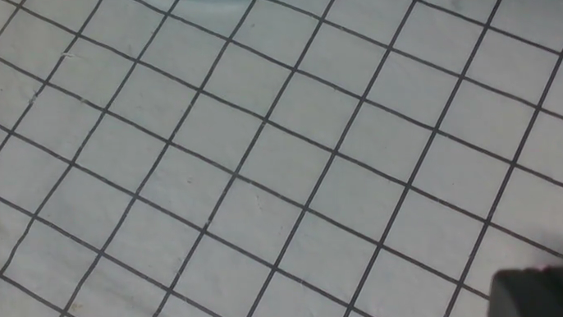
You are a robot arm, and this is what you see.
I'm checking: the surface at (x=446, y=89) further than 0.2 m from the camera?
Yes.
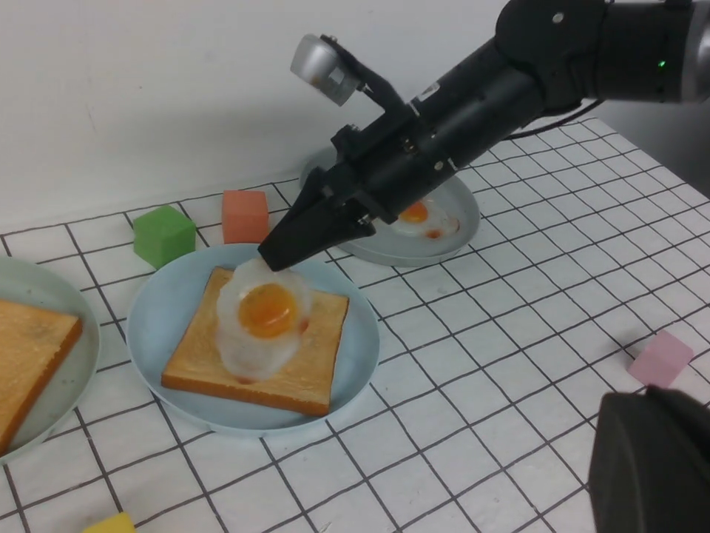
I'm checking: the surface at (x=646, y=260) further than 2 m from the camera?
No.
